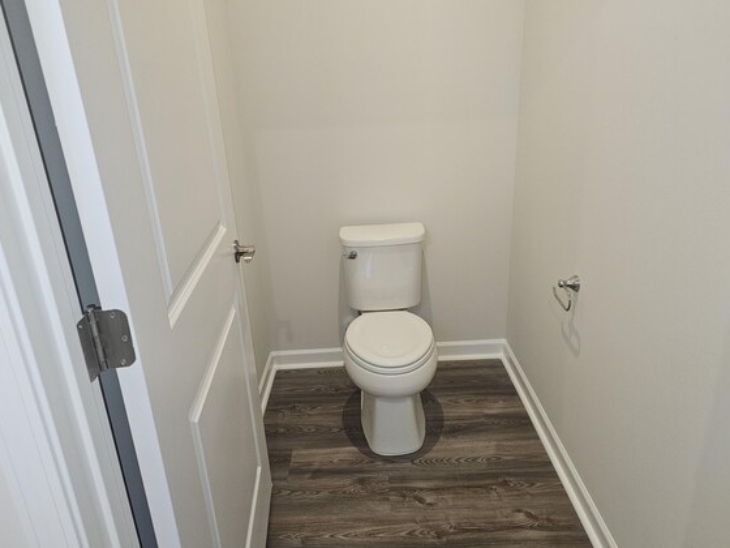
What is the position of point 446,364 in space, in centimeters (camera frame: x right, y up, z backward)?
(40, -44, -266)

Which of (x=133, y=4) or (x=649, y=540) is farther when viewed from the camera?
(x=649, y=540)

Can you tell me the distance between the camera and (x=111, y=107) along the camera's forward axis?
73 centimetres

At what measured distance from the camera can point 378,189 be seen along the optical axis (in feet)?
7.73

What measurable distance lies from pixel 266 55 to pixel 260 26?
0.10 metres

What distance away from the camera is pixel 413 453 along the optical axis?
2.08 m

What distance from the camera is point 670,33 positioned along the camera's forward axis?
1165 millimetres

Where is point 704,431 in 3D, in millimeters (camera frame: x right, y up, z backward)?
(691, -320, -1111)

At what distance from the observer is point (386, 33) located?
2.14 metres

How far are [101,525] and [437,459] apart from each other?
4.85ft

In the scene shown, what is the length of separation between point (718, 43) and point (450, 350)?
186cm

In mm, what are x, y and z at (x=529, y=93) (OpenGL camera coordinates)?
(633, 693, -2109)

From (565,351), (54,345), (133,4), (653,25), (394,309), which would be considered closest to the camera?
(54,345)

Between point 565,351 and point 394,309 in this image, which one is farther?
point 394,309

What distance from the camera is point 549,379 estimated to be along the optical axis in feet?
6.67

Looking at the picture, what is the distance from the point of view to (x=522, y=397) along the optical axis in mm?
2366

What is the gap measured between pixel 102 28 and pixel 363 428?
71.1 inches

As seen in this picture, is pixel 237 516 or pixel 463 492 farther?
pixel 463 492

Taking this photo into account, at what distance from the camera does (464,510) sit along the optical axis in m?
1.82

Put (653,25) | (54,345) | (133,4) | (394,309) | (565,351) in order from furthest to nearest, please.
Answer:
(394,309) > (565,351) > (653,25) > (133,4) > (54,345)

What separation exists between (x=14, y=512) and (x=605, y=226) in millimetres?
1444

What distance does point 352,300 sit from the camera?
234 centimetres

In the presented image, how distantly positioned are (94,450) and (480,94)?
6.44 ft
